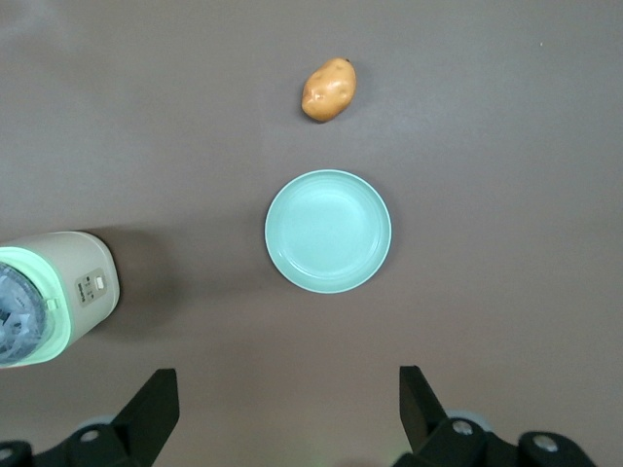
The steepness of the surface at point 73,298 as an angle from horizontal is 85°.
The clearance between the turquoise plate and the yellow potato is 7.3 centimeters.
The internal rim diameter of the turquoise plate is 18.2 centimeters.
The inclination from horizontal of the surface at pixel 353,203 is 6°.
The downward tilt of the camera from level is 79°.
